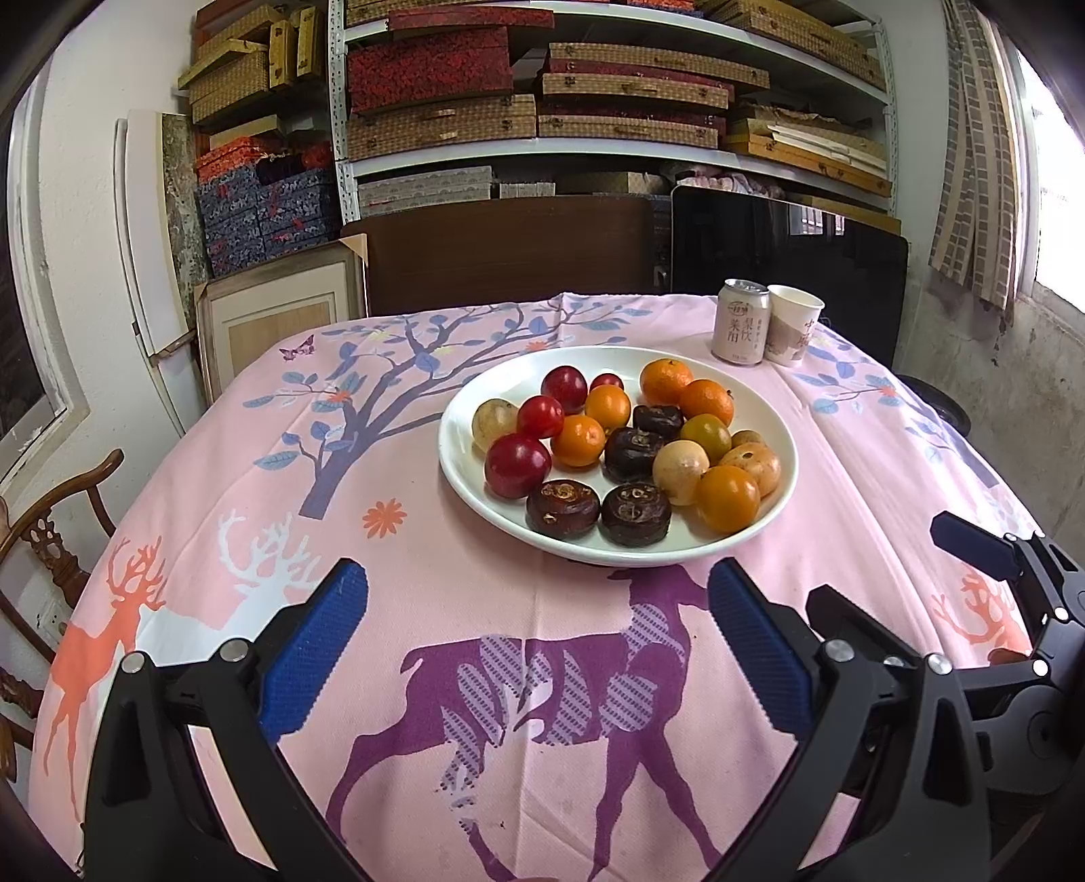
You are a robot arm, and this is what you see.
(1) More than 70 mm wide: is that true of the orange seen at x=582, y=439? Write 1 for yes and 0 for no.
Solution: 0
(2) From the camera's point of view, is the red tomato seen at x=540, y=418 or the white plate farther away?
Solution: white plate
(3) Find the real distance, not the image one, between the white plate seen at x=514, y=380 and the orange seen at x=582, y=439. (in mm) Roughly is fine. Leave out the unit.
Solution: 116
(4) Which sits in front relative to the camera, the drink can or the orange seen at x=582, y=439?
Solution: orange
